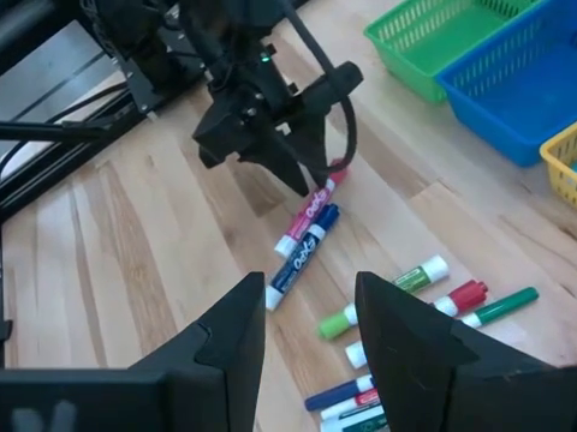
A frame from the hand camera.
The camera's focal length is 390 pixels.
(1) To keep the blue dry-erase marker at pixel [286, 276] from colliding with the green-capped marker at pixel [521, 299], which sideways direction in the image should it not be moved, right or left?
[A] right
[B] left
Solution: [A] right
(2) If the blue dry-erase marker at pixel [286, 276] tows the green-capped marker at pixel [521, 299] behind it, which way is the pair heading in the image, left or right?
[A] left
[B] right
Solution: [A] left
